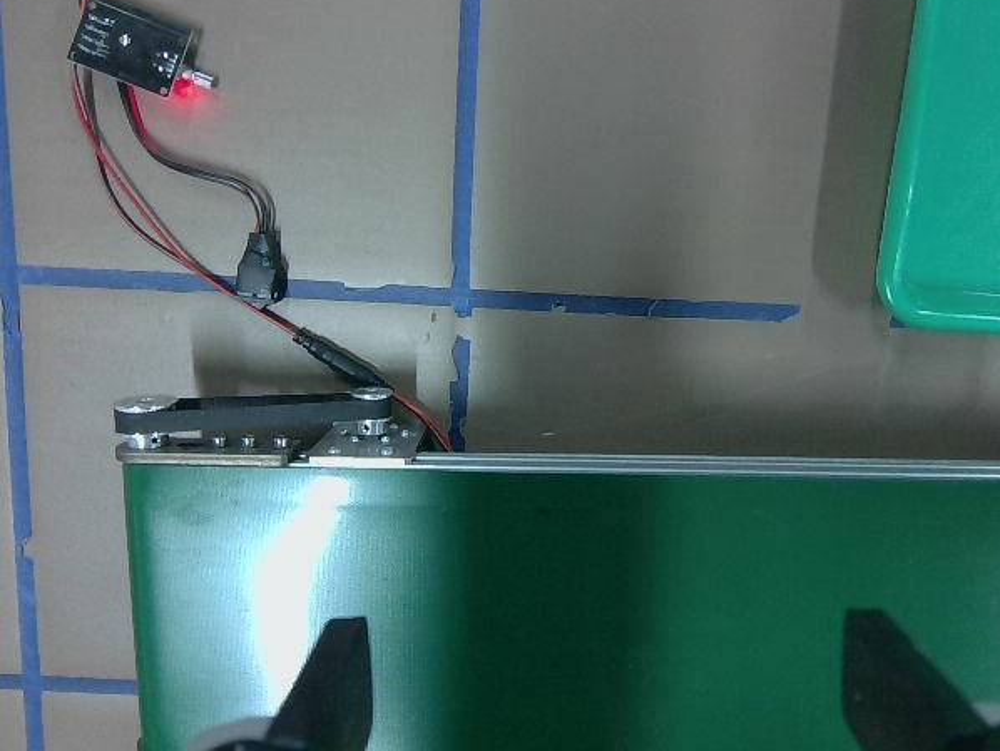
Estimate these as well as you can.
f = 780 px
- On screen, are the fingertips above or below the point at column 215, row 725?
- above
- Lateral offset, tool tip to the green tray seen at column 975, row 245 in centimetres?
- right: 22.3 cm
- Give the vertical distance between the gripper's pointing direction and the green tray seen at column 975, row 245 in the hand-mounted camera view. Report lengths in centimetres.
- up: 8.6 cm
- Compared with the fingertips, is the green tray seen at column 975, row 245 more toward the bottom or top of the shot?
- top
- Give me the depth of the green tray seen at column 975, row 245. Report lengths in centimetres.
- around 42.3 cm
